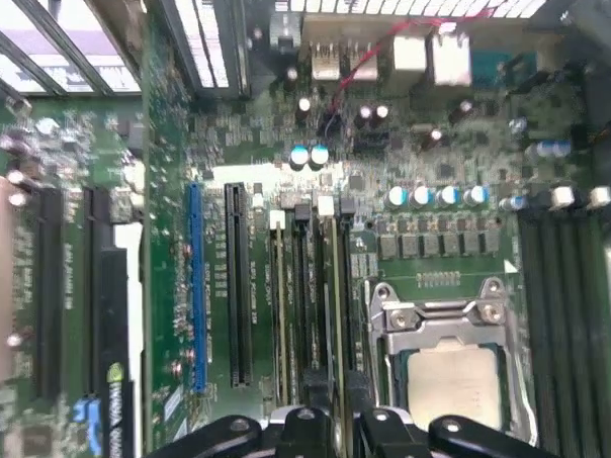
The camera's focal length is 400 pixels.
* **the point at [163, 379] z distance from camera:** 12.0 centimeters
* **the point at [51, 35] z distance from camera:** 14.0 centimeters
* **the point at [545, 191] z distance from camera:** 18.9 centimeters
